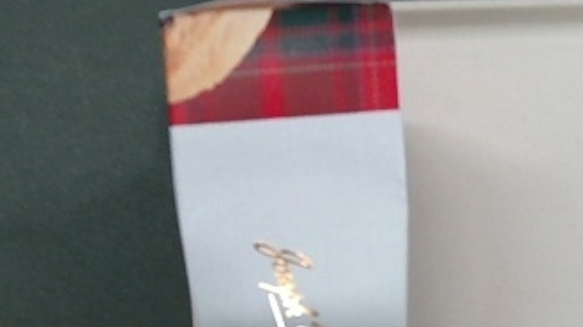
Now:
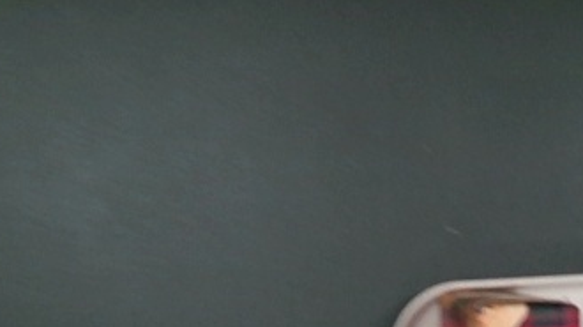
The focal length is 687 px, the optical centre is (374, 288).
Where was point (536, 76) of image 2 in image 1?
out of view
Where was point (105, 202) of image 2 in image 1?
out of view
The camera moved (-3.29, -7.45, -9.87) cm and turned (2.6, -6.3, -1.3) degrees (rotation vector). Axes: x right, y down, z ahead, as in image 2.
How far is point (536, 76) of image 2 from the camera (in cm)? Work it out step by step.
Match in image 1: out of view, so can't triangulate
Estimated depth ≈ 32.2 cm
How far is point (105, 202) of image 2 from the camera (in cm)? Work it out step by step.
Match in image 1: out of view, so can't triangulate
Estimated depth ≈ 31.4 cm
